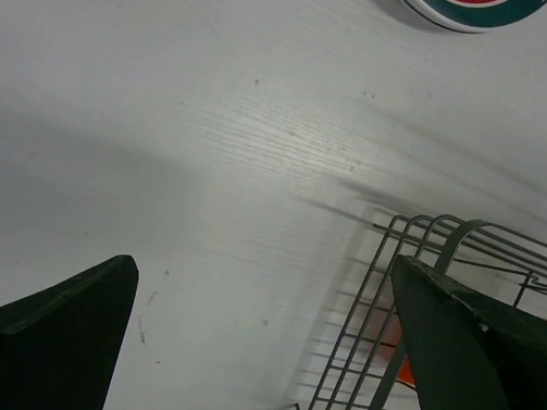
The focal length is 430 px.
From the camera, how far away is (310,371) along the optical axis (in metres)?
0.366

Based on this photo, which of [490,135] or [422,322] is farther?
[490,135]

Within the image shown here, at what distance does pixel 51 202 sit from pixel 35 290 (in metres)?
0.063

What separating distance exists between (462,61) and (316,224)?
0.182 m

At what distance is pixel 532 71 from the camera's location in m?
0.369

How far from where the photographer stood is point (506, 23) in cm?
32.0

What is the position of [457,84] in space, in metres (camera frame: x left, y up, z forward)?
(-0.153, 0.101, 0.350)

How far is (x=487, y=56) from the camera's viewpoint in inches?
13.89

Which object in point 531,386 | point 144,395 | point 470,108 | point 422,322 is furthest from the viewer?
point 470,108

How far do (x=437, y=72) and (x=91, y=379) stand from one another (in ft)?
1.090

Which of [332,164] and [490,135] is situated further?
[490,135]

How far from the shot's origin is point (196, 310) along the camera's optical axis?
32.3 cm

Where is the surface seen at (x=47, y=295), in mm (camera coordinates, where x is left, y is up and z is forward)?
(55, -22, 101)

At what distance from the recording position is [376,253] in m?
0.358

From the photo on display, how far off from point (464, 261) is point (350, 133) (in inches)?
6.77

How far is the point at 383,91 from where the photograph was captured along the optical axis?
1.086ft

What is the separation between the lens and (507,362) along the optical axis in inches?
2.90

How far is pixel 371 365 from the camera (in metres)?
0.381

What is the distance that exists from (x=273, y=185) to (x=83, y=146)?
0.134m

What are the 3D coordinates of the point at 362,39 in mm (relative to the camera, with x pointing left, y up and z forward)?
(-67, 124, 317)

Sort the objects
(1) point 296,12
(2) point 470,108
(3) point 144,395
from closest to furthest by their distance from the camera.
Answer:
(1) point 296,12 < (3) point 144,395 < (2) point 470,108

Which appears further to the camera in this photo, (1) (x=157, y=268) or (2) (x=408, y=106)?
(2) (x=408, y=106)

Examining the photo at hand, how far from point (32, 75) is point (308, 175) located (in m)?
0.196
